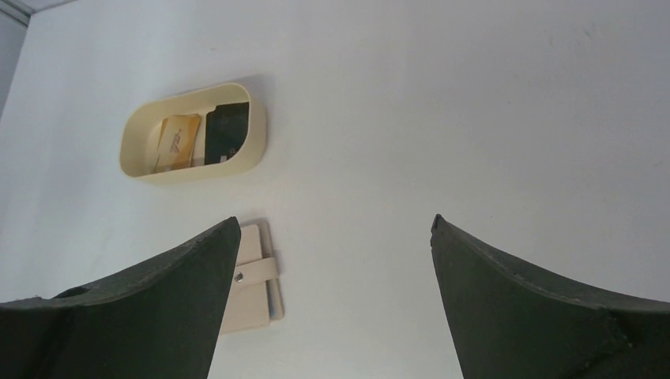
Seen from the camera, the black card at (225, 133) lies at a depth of 0.42m.
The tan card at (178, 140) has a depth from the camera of 0.44m.
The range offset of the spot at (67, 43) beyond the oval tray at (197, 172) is 0.21m.
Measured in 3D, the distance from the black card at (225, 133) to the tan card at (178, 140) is 0.07m.
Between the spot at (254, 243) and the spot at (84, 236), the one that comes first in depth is the spot at (254, 243).
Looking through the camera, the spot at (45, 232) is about 0.49m away.
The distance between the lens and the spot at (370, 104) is 0.37m.
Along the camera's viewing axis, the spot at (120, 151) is 0.42m out.
